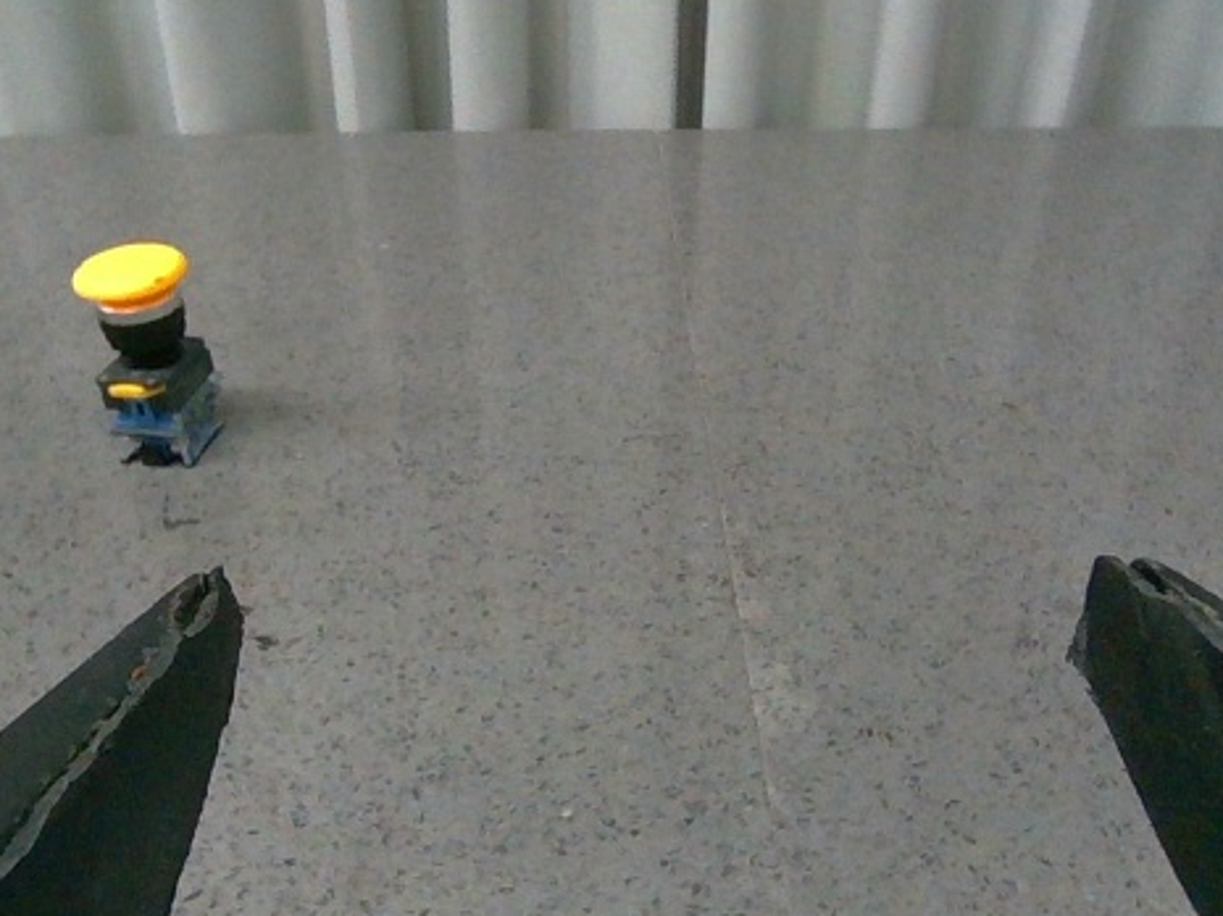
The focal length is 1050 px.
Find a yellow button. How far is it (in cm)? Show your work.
Pixel: (127, 277)
Edges: (72, 276), (182, 276)
Span in pixels = 182 − 72 = 110 px
Real span ≈ 3.8 cm
Depth = focal length × real span / span in pixels = 1050 × 3.8 / 110 = 36.3 cm
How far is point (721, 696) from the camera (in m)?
0.291
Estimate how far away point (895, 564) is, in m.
0.338
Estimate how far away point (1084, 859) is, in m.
0.247
